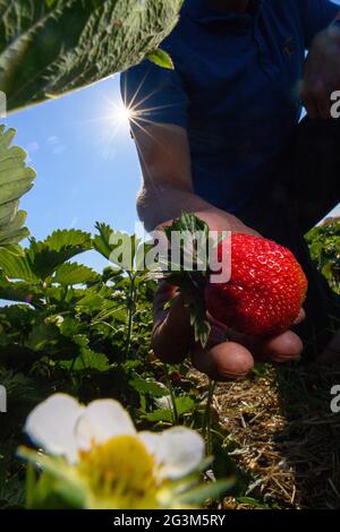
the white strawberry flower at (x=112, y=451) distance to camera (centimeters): 13.8
